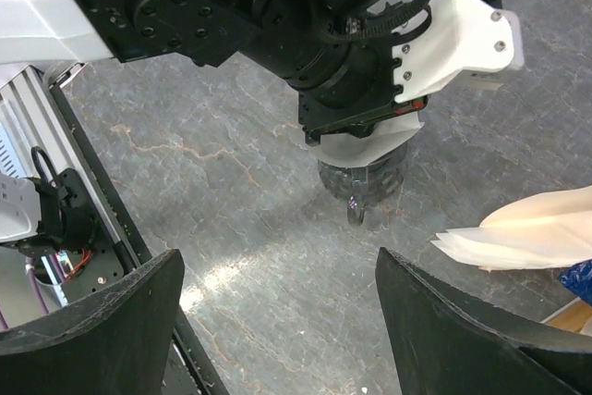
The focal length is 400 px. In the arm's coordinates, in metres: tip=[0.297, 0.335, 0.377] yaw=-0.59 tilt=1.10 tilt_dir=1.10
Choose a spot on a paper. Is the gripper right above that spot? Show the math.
Paper: pixel (542, 233)
Where the gripper would land: (345, 281)
Error right in the picture: about 0.201 m
Error up in the picture: about 0.041 m
Picture right, in the arm's axes = (cos(yaw), sin(yaw)) = (cos(-0.59), sin(-0.59)) = (0.831, -0.556)
Picture up, in the arm's axes = (-sin(yaw), cos(yaw)) = (0.556, 0.831)
Move = error right * picture right + error up * picture up = 0.201 * (0.831, -0.556) + 0.041 * (0.556, 0.831) = (0.190, -0.078) m
Goal = tip + move = (0.297, 0.335) + (0.190, -0.078) = (0.487, 0.257) m
Distance to move = sqrt(0.190^2 + (-0.078)^2) = 0.205 m
Lined up (within 0.02 m)? 0.205 >= 0.02, so no
